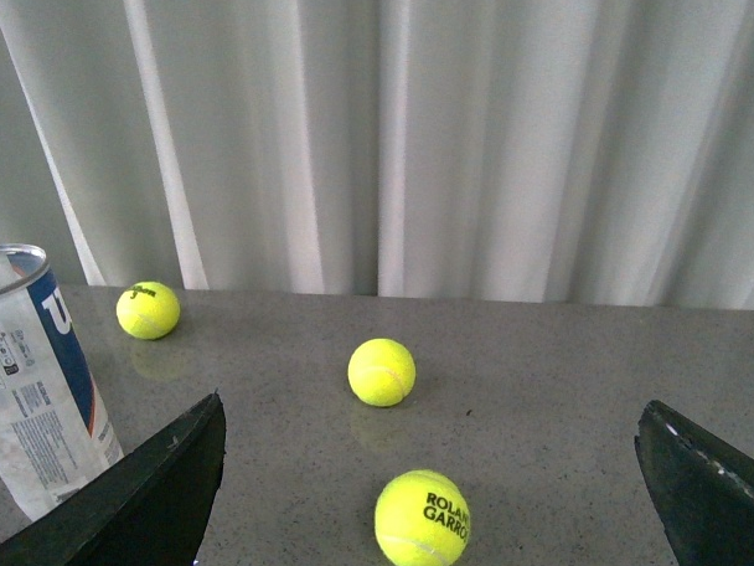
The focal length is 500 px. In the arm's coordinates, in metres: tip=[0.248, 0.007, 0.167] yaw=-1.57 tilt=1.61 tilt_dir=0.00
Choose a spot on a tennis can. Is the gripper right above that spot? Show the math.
Tennis can: at (50, 433)
Going straight down, the gripper lands: below the image
Gap right in the image ≈ -0.229 m
Gap up in the image ≈ 0.164 m
Image right, in the arm's axes = (cos(yaw), sin(yaw)) = (cos(-1.57), sin(-1.57)) = (0.001, -1.000)
Image up, in the arm's axes = (-sin(yaw), cos(yaw)) = (1.000, 0.001)
Move = gap right × image right + gap up × image up = -0.229 × (0.001, -1.000) + 0.164 × (1.000, 0.001) = (0.164, 0.229) m
Target = tip + move = (0.248, 0.007) + (0.164, 0.229) = (0.412, 0.236) m
Length of the move = √(0.164² + 0.229²) = 0.282 m
Lined up (within 0.02 m)? 0.282 ≥ 0.02, so no
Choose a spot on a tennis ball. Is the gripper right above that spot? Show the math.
Tennis ball: at (422, 516)
Going straight down, the gripper lands: below the image
Gap right in the image ≈ 0.013 m
Gap up in the image ≈ 0.146 m
Image right, in the arm's axes = (cos(yaw), sin(yaw)) = (cos(-1.57), sin(-1.57)) = (0.001, -1.000)
Image up, in the arm's axes = (-sin(yaw), cos(yaw)) = (1.000, 0.001)
Move = gap right × image right + gap up × image up = 0.013 × (0.001, -1.000) + 0.146 × (1.000, 0.001) = (0.146, -0.013) m
Target = tip + move = (0.248, 0.007) + (0.146, -0.013) = (0.394, -0.006) m
Length of the move = √(0.146² + (-0.013)²) = 0.147 m
Lined up (within 0.02 m)? 0.147 ≥ 0.02, so no
